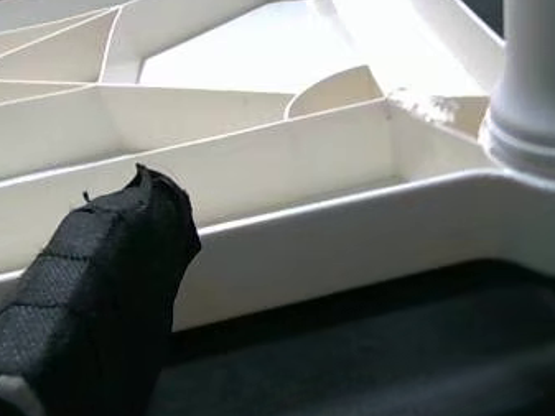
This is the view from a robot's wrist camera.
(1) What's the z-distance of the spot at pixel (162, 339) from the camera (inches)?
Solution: 3.6 inches
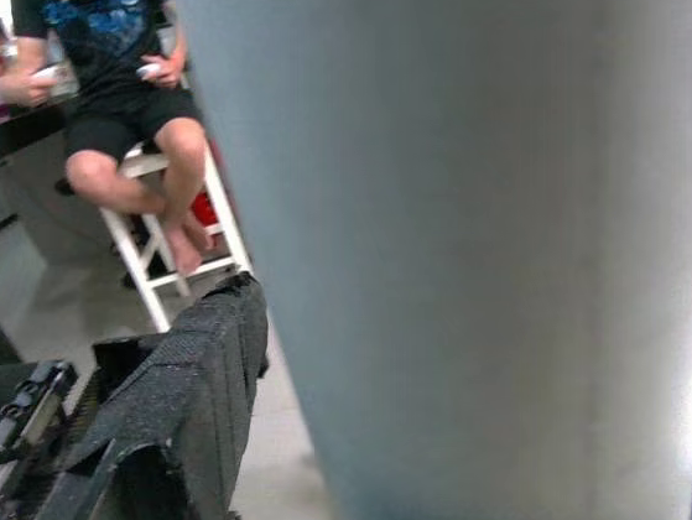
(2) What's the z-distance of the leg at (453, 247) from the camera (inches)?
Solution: 2.0 inches
